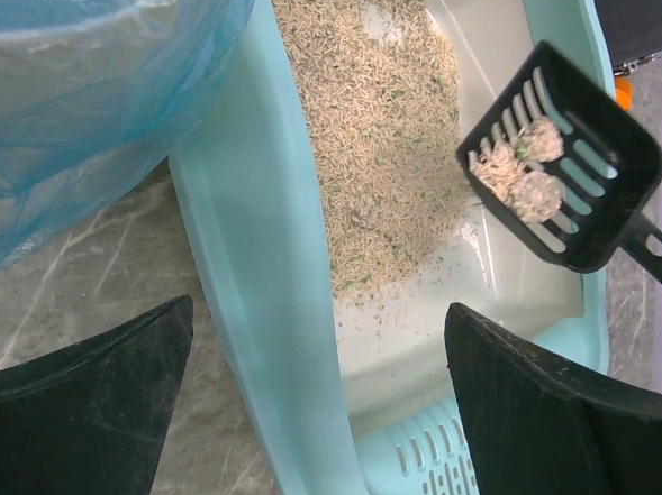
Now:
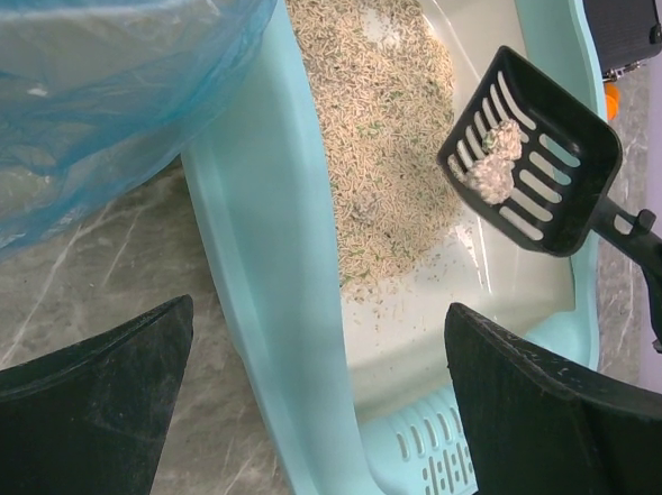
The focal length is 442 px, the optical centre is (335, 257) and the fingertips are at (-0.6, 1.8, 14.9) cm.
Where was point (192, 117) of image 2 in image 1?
[165, 131]
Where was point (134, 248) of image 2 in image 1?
[127, 256]
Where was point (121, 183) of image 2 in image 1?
[92, 202]
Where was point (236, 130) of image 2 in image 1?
[222, 136]
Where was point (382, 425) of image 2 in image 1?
[381, 438]
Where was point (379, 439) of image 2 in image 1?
[377, 452]
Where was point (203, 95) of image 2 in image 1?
[175, 109]
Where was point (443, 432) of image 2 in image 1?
[444, 445]
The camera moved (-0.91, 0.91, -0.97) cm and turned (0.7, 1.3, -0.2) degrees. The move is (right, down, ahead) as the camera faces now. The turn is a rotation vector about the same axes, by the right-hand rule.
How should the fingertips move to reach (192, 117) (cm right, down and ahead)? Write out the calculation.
Same point in image 1: (165, 131)
Lens distortion: small
Corrected for the turn = (165, 131) rotated by (-0.7, -1.3, 0.2) degrees = (154, 135)
Shift in x = 154 - 192 = -38 px
Pixels from centre = 154 - 335 = -181 px
Depth = (focal length * move right - pixels from centre * move ahead) / shift = (442 * (-0.91) - (-181) * (-0.97)) / (-38) = (-402.22 - 175.57) / (-38) = -577.79 / (-38) = 15.2 cm
Right of the camera = (x - centre x) * depth / focal length = (192 - 335) * 15.2 / 442 = -4.9 cm
Down from the camera = (y - centre y) * depth / focal length = (117 - 257) * 15.2 / 442 = -4.8 cm
Offset = (right, down, depth) - fingertips = (-4.9, -4.8, 15.2) - (-0.6, 1.8, 14.9) = (-4.3, -6.6, 0.3) cm
Between the fingers? no
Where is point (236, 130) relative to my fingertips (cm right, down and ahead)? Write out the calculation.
Same point in image 1: (222, 136)
Lens distortion: small
Corrected for the turn = (222, 136) rotated by (-0.7, -1.3, 0.2) degrees = (212, 141)
Shift in x = 212 - 236 = -24 px
Pixels from centre = 212 - 335 = -123 px
Depth = (focal length * move right - pixels from centre * move ahead) / shift = (442 * (-0.91) - (-123) * (-0.97)) / (-24) = (-402.22 - 119.31) / (-24) = -521.53 / (-24) = 21.7 cm
Right of the camera = (x - centre x) * depth / focal length = (236 - 335) * 21.7 / 442 = -4.9 cm
Down from the camera = (y - centre y) * depth / focal length = (130 - 257) * 21.7 / 442 = -6.2 cm
Offset = (right, down, depth) - fingertips = (-4.9, -6.2, 21.7) - (-0.6, 1.8, 14.9) = (-4.3, -8.0, 6.8) cm
Between the fingers? no
